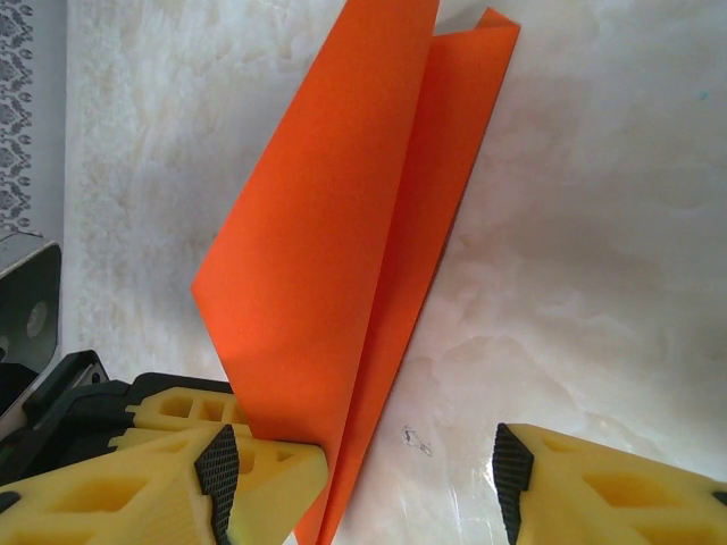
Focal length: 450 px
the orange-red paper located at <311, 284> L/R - Left
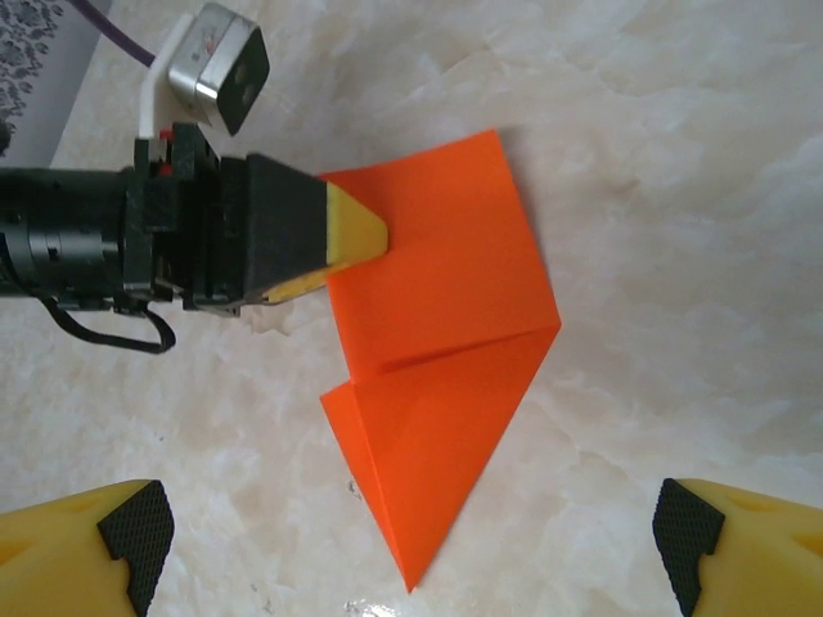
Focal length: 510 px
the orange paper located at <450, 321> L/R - Right
